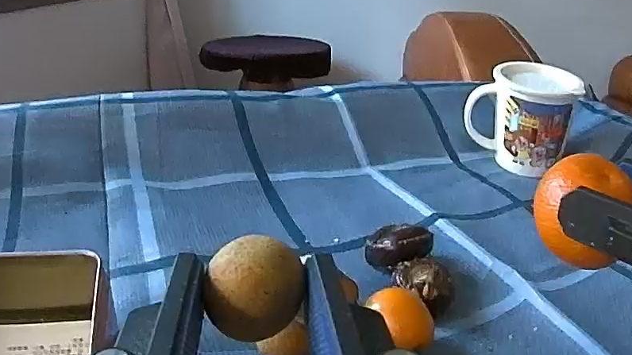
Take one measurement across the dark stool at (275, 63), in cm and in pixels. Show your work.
Actual size ≈ 59.9 cm
Opposite edges: (200, 59), (331, 66)
Size in the image = √((331 - 200)² + (66 - 59)²) = 131 px
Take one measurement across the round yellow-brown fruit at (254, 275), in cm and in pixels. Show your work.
Actual size ≈ 2.6 cm
Opposite edges: (254, 235), (254, 341)
Size in the image = 341 - 235 = 106 px
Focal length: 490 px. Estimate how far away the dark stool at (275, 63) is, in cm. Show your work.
Depth = focal length × actual size / size in the image = 490 × 59.9 / 131 = 224.1 cm
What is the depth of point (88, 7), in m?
1.982
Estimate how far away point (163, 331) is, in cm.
8.8
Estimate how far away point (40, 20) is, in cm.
166.6
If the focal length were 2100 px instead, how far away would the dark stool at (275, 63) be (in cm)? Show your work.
Depth = focal length × actual size / size in the image = 2100 × 59.9 / 131 = 960.2 cm
